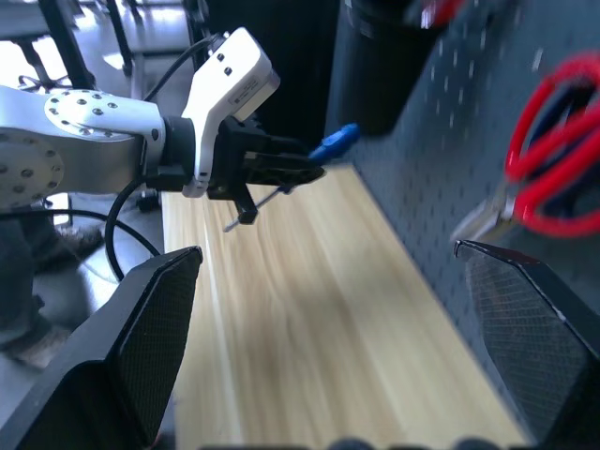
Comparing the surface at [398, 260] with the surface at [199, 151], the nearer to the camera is the surface at [199, 151].
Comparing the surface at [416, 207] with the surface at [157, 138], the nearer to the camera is the surface at [157, 138].
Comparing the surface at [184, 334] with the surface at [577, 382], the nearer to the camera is the surface at [577, 382].
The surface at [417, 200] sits 42.2 centimetres from the camera.
